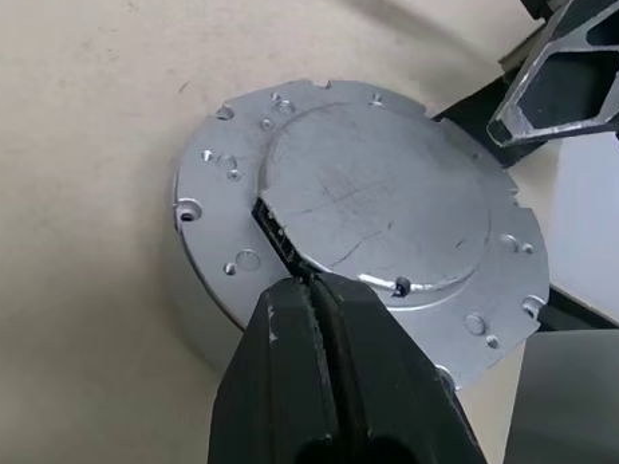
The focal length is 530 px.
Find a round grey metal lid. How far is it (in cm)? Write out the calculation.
Location: (386, 197)
Endpoints: (178, 170), (547, 272)
Size in the image = sqrt((547 - 178)^2 + (272 - 170)^2) = 383 px
Physical size: about 8.9 cm
Depth = focal length * physical size / size in the image = 530 * 8.9 / 383 = 12.3 cm
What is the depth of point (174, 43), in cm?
17.8
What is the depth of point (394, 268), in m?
0.11
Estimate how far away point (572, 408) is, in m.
0.27
